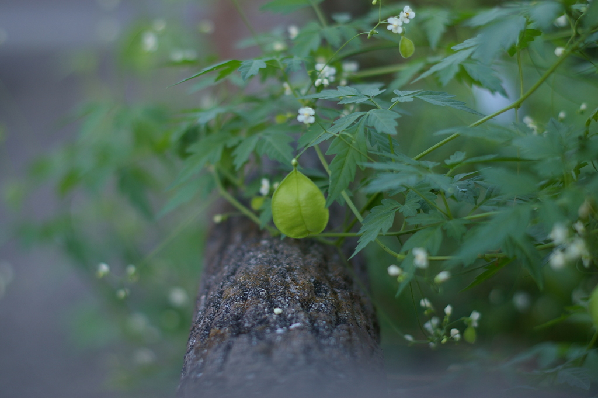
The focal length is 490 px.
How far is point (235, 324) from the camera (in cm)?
20.8
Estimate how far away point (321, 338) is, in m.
0.198
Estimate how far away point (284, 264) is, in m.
0.241
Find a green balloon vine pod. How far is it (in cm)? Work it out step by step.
Pixel: (299, 206)
Opposite edges: (293, 159), (305, 235)
Span in pixels = sqrt((305 - 293)^2 + (235 - 159)^2) = 77 px
Physical span ≈ 3.4 cm
Depth = focal length * physical span / span in pixels = 490 * 3.4 / 77 = 21.6 cm
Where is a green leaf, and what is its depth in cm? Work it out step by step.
Pixel: (433, 99)
Opposite edges: (394, 92), (482, 115)
Span in pixels = sqrt((482 - 394)^2 + (115 - 92)^2) = 91 px
Physical span ≈ 3.9 cm
Depth = focal length * physical span / span in pixels = 490 * 3.9 / 91 = 21.0 cm
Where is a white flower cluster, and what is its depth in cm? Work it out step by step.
Pixel: (570, 242)
Opposite edges: (558, 270), (586, 201)
Span in pixels = sqrt((586 - 558)^2 + (270 - 201)^2) = 74 px
Physical span ≈ 2.7 cm
Depth = focal length * physical span / span in pixels = 490 * 2.7 / 74 = 17.9 cm
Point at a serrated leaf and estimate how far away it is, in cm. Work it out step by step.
Pixel: (494, 233)
Opposite edges: (452, 262), (530, 209)
Span in pixels = sqrt((530 - 452)^2 + (262 - 209)^2) = 94 px
Physical span ≈ 3.1 cm
Depth = focal length * physical span / span in pixels = 490 * 3.1 / 94 = 16.2 cm
